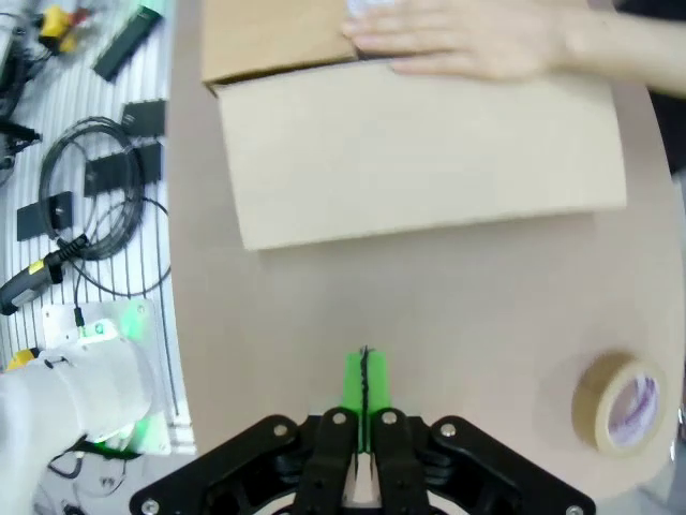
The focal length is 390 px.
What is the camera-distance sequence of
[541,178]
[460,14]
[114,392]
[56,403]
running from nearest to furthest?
[460,14] → [541,178] → [56,403] → [114,392]

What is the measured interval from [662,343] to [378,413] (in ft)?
1.45

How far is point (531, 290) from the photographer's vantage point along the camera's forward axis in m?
0.35

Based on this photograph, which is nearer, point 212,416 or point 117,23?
point 212,416

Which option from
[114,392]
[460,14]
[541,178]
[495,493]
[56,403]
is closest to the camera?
[495,493]

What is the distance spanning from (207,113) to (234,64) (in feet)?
0.40

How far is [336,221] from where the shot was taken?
0.28 metres

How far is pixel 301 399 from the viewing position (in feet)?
1.17

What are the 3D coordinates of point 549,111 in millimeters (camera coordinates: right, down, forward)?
(162, -123, 254)

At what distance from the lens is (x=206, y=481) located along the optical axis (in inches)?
3.03

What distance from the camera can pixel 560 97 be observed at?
0.25m

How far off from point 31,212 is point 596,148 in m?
0.81

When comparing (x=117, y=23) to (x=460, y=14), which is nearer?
(x=460, y=14)

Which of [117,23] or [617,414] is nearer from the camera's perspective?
[617,414]

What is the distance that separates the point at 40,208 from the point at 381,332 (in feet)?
1.93

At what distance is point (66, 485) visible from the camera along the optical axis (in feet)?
1.86

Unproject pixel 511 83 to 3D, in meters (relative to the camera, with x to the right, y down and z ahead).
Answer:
(0.129, -0.141, 0.250)

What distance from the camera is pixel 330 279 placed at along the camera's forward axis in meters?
0.36

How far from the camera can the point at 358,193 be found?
10.86 inches

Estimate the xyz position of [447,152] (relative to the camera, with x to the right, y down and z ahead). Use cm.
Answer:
(7.6, -8.4, 26.5)

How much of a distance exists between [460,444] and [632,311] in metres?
0.39

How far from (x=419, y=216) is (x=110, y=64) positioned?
597 millimetres

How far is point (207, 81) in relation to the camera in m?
0.26
